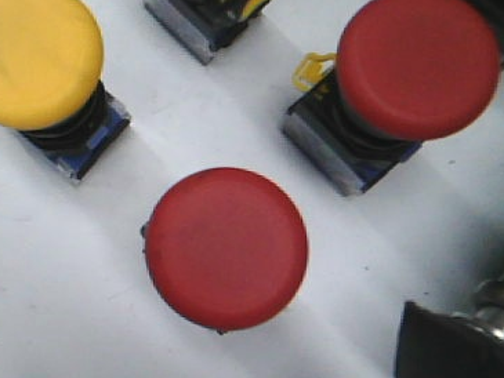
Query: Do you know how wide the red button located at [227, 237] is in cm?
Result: 3.7 cm.
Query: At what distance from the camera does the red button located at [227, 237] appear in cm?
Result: 15.5 cm.
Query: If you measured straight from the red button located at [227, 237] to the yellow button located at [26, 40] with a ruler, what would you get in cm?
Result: 6.7 cm.
